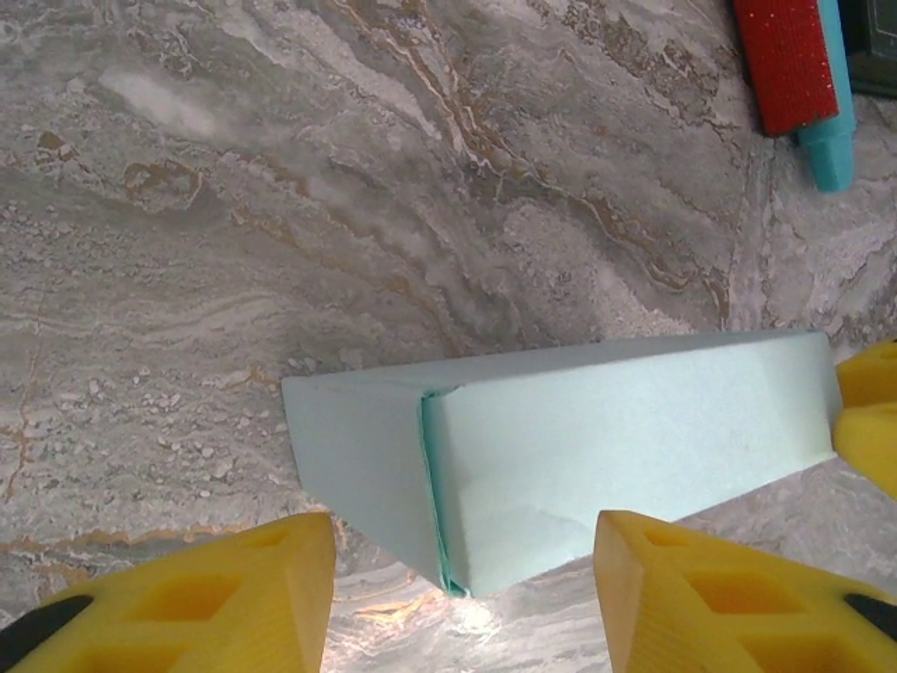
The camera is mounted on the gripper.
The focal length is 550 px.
Operator: Scanning sideways across the image, starting from which edge, left or right, would the pale aqua card box at 603,435 turn up sooner?
Robot: right
Operator: If each half of the frame held a separate inventory, which half's inventory, right or left, would contain the pale aqua card box at 603,435?
Robot: right
